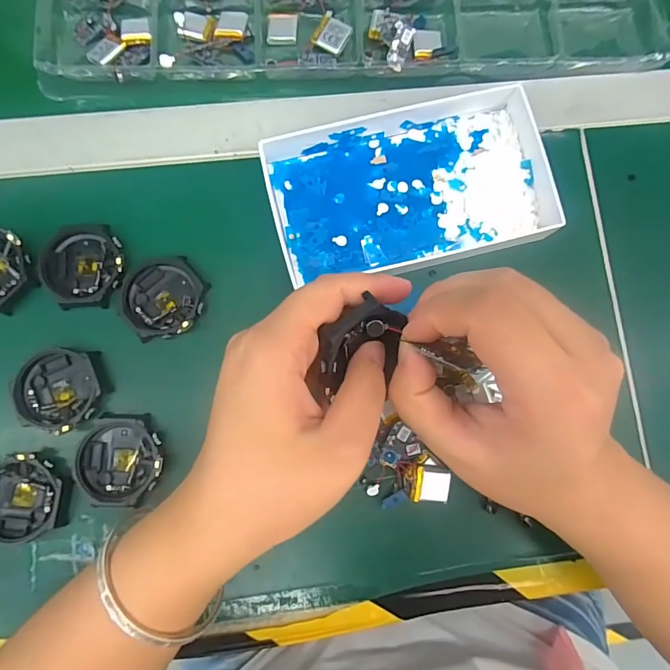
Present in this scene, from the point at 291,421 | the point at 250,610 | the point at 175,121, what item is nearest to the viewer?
the point at 291,421

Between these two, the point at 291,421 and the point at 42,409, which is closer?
the point at 291,421

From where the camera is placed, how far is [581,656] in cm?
36.7

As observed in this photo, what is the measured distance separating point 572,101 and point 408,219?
15.1 cm

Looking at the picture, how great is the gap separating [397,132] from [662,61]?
0.641 feet

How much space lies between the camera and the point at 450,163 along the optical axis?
0.29 meters

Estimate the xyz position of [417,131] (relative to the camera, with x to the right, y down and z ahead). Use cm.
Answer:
(5.6, -13.9, 29.3)

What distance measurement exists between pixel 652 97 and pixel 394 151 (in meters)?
0.22

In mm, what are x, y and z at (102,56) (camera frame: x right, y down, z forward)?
(-156, -187, 288)

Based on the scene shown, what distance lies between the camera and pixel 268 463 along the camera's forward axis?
6.28 inches

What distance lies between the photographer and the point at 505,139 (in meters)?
0.29

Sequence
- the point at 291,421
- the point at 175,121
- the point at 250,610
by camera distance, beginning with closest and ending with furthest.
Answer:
the point at 291,421, the point at 175,121, the point at 250,610

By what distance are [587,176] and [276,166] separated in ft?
0.71

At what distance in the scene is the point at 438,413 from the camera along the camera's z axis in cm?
17.2

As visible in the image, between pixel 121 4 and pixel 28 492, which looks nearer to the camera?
pixel 28 492

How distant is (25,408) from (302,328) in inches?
7.98

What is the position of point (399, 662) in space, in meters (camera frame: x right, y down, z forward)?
(0.046, 0.231, 0.303)

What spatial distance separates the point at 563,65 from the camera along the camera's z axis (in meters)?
0.30

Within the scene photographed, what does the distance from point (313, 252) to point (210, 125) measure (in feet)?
0.37

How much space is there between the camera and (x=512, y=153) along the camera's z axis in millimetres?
287

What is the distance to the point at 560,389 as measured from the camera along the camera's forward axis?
0.14 m

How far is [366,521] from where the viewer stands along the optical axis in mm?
341

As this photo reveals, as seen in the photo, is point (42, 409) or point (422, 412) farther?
point (42, 409)
